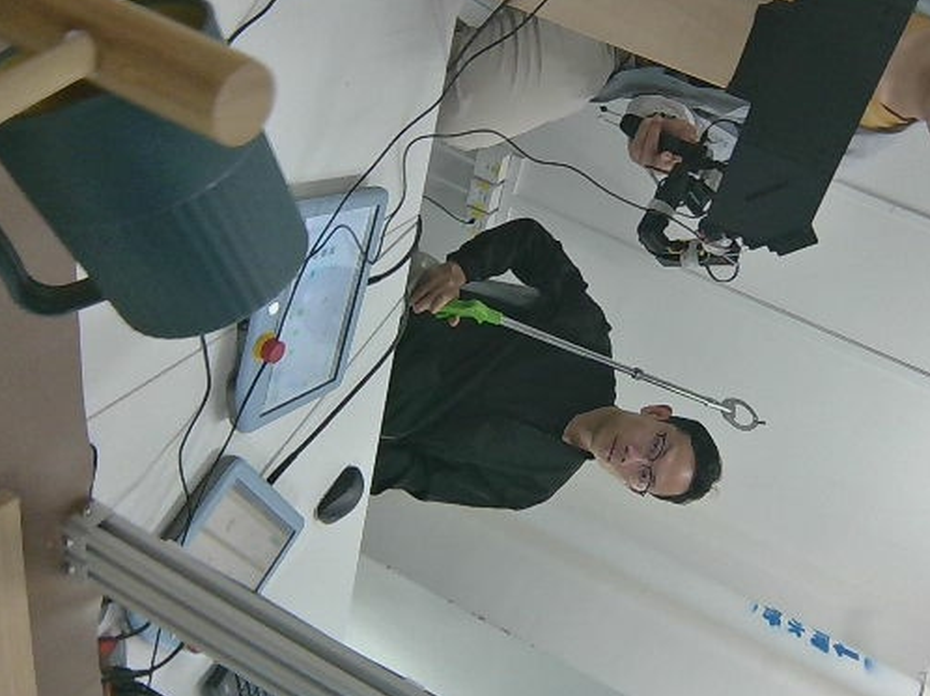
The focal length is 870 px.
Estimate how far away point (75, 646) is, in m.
0.773
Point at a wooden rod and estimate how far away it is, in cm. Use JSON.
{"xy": [165, 68], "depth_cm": 22.9}
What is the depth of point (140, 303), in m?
0.310
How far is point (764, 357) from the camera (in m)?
2.586
